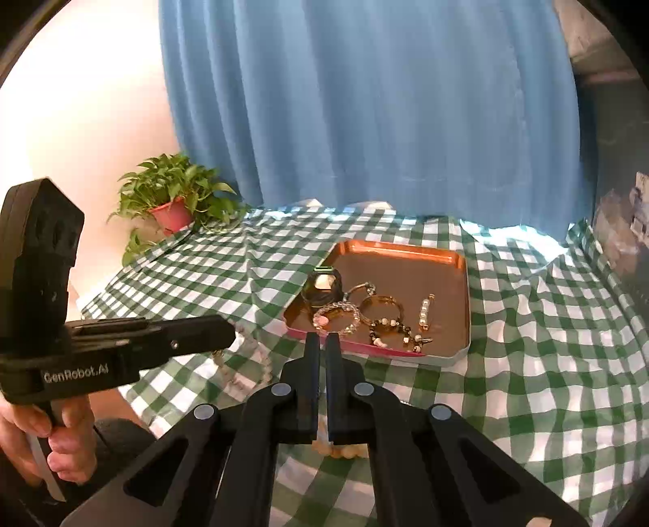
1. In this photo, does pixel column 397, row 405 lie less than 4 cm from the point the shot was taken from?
No
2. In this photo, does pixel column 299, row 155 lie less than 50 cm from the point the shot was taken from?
No
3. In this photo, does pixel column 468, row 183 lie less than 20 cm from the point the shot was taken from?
No
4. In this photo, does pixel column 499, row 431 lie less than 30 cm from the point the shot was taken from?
Yes
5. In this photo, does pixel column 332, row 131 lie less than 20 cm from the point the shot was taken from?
No
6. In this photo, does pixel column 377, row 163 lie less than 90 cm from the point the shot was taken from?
Yes
